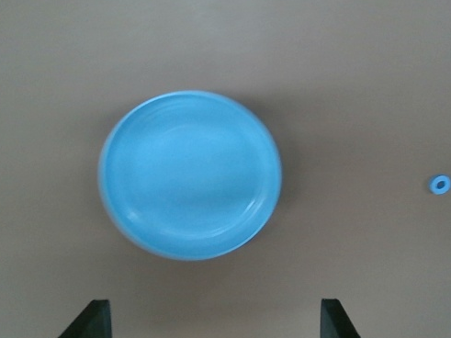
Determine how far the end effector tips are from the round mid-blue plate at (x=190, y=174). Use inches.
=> 10.2 inches.
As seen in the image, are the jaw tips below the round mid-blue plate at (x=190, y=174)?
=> Yes.
